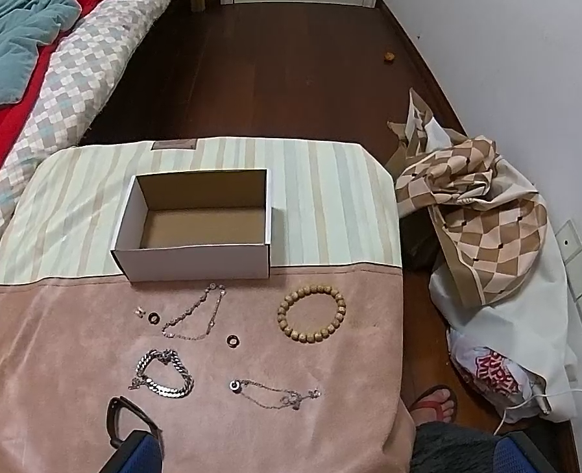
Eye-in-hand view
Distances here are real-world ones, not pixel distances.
From the point at 480,195 to the point at 393,449 it is 69.4 cm.
The photo places the point at 393,449 at a depth of 36.1 cm.
From the look of it, the point at 109,283 is 47.4 cm from the camera.
As the crow flies, the point at 50,37 to the point at 468,188 is 109.9 cm.
Ranking the point at 37,248 and the point at 480,195 by depth, the farther comes out as the point at 480,195.
From where the picture was taken, the point at 381,343 is about 43.6 cm away.
The photo places the point at 468,188 at a depth of 85.7 cm.
distance from the point at 381,343 to the point at 37,248 is roughly 49.1 cm
